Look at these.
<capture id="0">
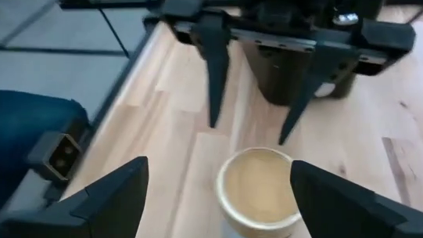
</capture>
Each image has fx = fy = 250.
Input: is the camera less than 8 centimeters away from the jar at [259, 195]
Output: no
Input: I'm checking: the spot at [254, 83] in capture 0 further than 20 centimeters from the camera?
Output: yes
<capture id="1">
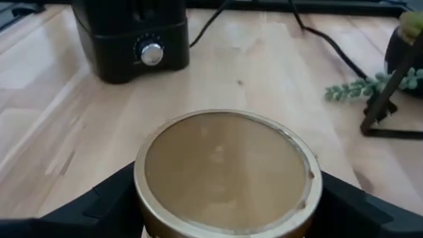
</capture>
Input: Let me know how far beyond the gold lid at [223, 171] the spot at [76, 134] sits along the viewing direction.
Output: about 13.3 centimeters
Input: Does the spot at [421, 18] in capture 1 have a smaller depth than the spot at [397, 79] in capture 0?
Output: yes
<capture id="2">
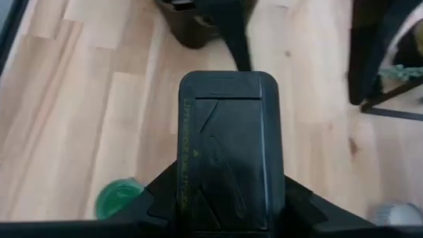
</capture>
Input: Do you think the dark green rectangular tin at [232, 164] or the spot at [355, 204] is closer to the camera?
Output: the dark green rectangular tin at [232, 164]
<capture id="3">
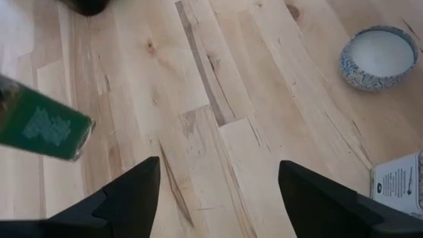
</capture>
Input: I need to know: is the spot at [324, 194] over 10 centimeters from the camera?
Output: no
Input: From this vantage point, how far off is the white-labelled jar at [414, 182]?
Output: about 17.6 centimeters
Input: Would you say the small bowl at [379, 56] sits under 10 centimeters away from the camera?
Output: no
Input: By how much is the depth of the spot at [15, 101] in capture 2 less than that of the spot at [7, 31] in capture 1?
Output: 10.9 centimeters
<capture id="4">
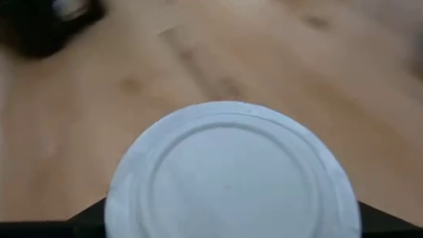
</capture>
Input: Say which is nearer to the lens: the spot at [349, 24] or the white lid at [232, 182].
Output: the white lid at [232, 182]
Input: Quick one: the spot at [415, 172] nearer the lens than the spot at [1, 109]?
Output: yes
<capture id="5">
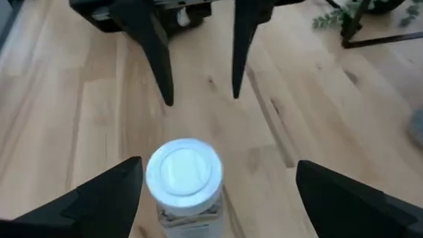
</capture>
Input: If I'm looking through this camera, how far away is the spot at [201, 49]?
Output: about 38.5 centimeters
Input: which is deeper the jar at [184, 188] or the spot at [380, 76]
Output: the spot at [380, 76]
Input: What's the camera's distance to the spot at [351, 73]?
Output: about 35.2 centimeters
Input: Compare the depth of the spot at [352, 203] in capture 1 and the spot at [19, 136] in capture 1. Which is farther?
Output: the spot at [19, 136] in capture 1
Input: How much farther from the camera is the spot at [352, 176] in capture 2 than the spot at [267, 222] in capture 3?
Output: 12.5 centimeters
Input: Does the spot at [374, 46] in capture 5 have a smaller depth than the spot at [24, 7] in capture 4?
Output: no
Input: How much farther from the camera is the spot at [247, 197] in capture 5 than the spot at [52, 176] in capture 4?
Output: 9.0 centimeters
